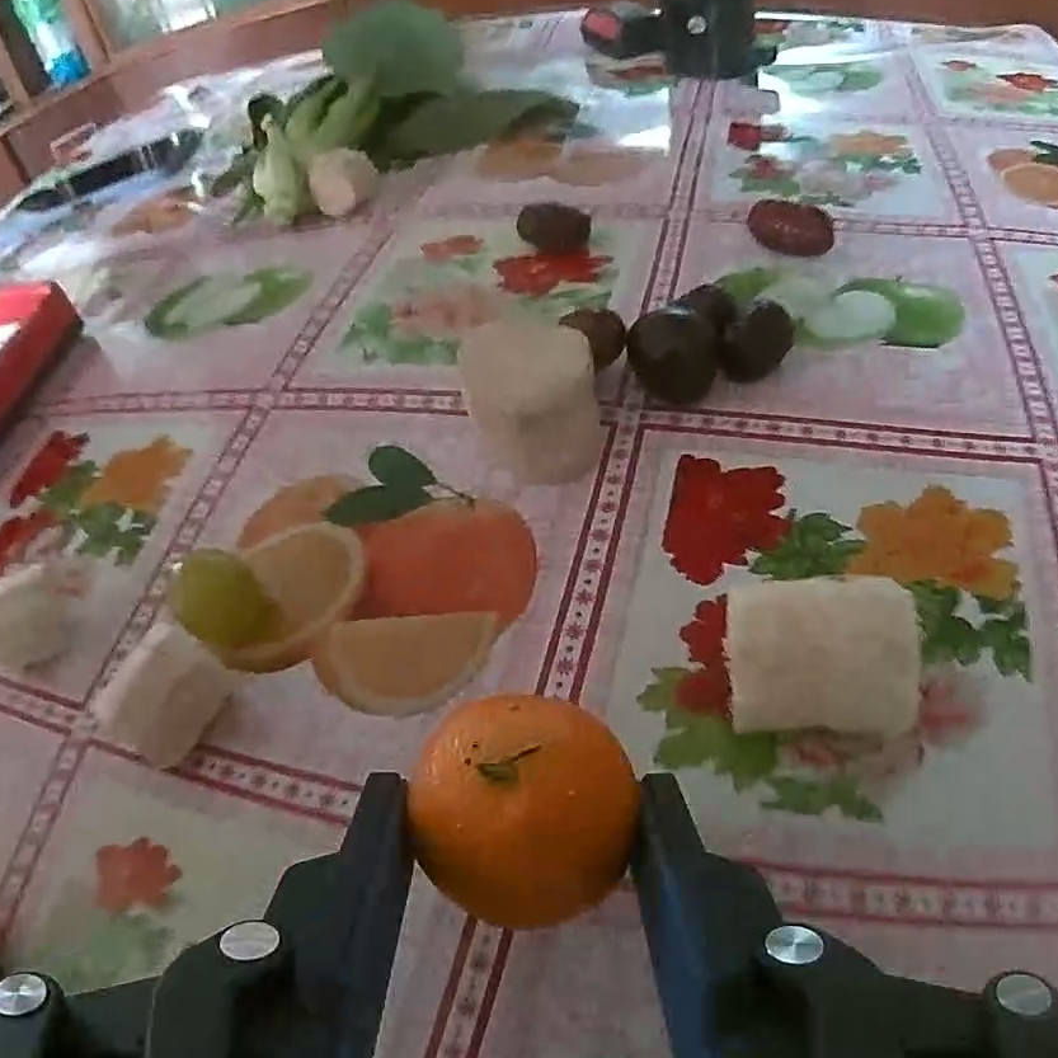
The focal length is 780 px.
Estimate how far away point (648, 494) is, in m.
0.197
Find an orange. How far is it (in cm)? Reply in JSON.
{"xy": [521, 793], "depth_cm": 10.5}
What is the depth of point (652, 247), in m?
0.266
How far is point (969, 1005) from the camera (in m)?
0.066
